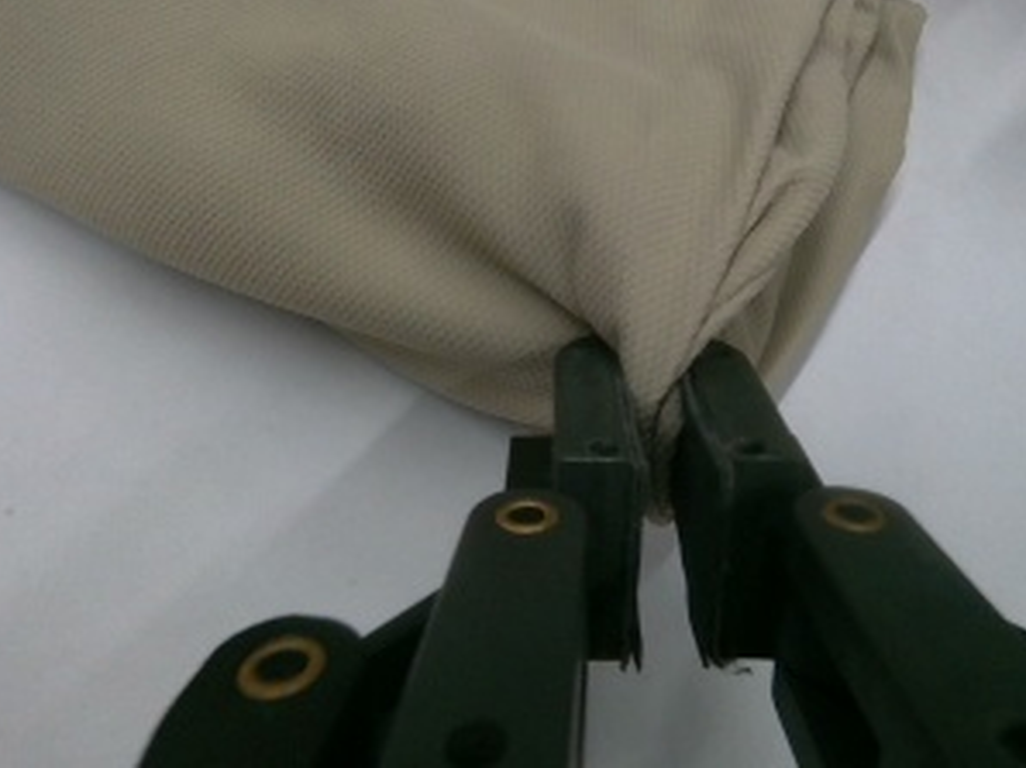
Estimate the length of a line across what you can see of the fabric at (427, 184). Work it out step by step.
Actual size ≈ 15.1 cm
Opposite edges: (8, 184), (886, 184)
Apparent size = 886 − 8 = 878 px
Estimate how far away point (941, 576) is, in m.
0.06
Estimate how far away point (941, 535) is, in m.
0.12
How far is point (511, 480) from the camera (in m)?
0.08
